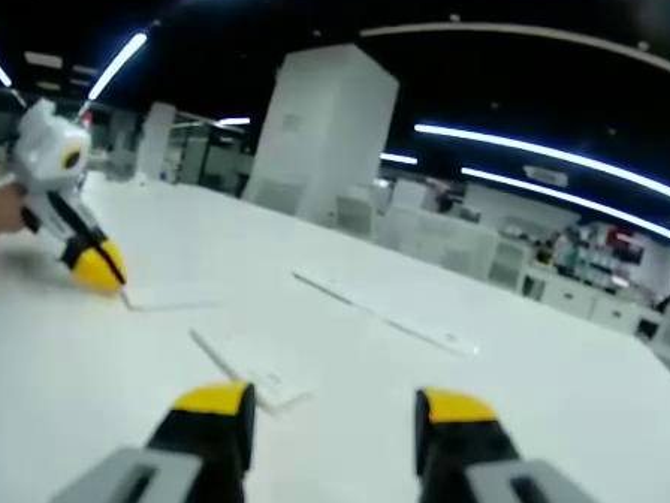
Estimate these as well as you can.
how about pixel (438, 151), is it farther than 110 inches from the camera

Yes.

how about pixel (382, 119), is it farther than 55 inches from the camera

Yes.

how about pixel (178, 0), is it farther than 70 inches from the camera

Yes.

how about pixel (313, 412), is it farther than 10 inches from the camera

No.

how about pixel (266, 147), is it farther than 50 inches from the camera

Yes.

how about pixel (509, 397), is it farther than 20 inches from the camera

No.

